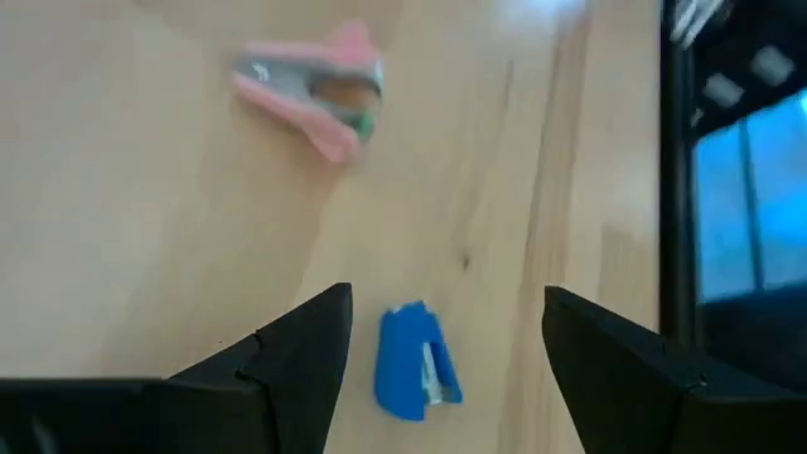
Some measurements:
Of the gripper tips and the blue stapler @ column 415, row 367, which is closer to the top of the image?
the gripper tips
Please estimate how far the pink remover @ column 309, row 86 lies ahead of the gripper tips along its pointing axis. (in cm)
approximately 7.8 cm
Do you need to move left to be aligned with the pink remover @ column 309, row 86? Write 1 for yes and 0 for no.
1
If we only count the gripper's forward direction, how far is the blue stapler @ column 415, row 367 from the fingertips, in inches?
approximately 1.0 in
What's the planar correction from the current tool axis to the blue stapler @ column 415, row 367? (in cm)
0.7 cm left, then 4.1 cm down
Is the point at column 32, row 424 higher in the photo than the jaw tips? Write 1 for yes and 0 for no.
0
